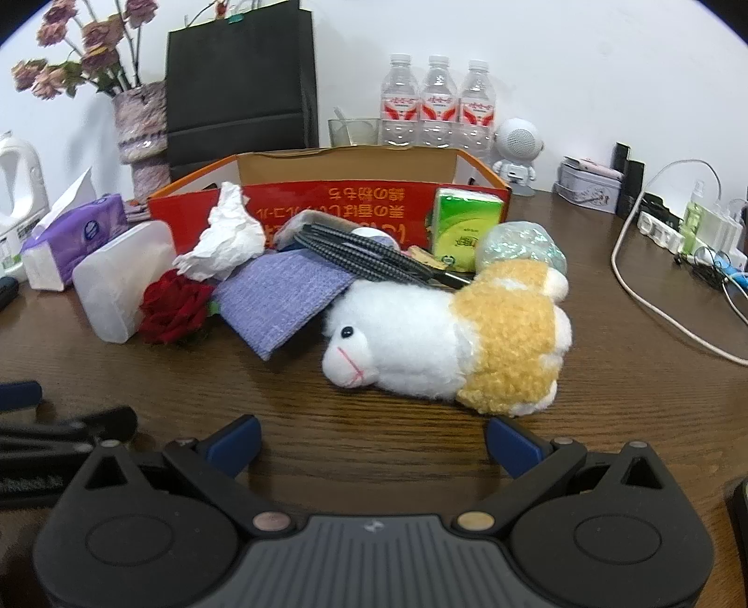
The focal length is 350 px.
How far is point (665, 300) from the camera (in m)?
0.257
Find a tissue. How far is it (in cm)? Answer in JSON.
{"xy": [234, 237], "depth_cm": 21.8}
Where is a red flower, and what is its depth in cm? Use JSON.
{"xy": [175, 302], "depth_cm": 19.9}
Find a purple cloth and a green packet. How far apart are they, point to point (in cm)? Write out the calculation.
Purple cloth: pixel (271, 298), depth ≈ 18.4 cm
Green packet: pixel (463, 216), depth ≈ 23.8 cm
Gap in the image plane ≈ 13.8 cm
Depth gap = 23.8 − 18.4 = 5.4 cm
Total distance = √(gap in the image plane² + depth gap²) = √(13.8² + 5.4²) = 14.8 cm
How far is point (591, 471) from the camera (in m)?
0.074
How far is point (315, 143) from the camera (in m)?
0.503
